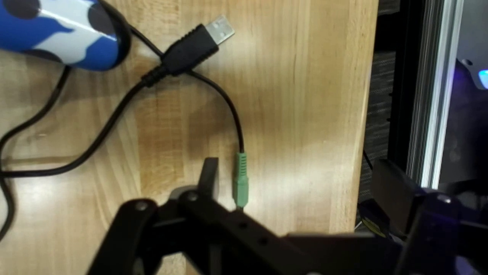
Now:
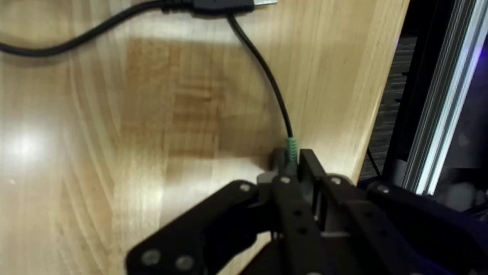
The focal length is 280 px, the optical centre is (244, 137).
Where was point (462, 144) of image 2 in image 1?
[454, 160]
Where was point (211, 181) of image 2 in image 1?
hidden
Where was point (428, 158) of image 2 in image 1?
[423, 181]
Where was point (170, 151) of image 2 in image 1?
hidden
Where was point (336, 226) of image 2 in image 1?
on the gripper
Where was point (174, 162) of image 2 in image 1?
hidden
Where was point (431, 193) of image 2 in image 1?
hidden
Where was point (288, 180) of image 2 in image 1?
on the gripper
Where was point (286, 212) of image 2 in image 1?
on the gripper
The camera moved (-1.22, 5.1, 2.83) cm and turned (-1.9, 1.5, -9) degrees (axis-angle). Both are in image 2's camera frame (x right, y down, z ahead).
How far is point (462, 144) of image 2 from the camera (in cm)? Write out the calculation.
Same point in image 1: (454, 160)
Lens distortion: small
Corrected for the turn = (454, 160) rotated by (1.9, -1.5, 9) degrees = (437, 182)
Parallax in y = 182 - 144 = 38 px
Pixels from centre = 182 - 137 = 45 px
Depth = (focal length * move down - pixels from centre * move ahead) / parallax = (280 * 5.1 - 45 * 2.83) / 38 = (1428 - 127.35) / 38 = 1300.65 / 38 = 34.2 cm
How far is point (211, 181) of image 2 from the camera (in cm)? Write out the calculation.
Same point in image 1: hidden, so can't triangulate
Depth ≈ 17.3 cm
